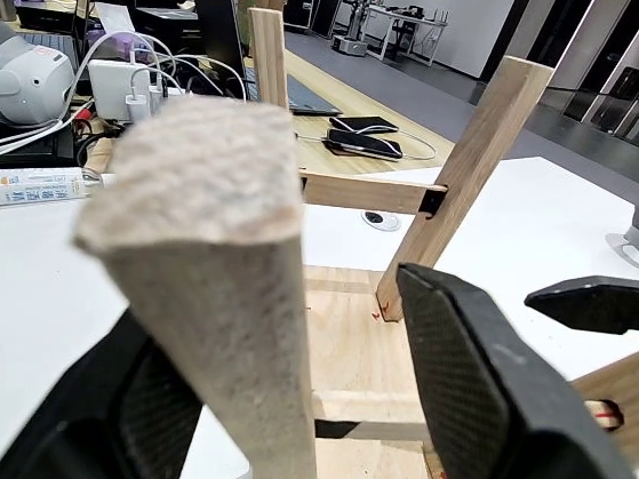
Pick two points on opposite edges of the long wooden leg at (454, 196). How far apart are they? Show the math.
True size ≈ 23.0 cm
Edges: (385, 319), (530, 61)
Apparent size = √((530 − 385)² + (319 − 61)²) = 296 px
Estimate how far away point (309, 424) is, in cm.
8.9
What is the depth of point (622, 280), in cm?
16.9
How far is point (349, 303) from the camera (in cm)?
34.9
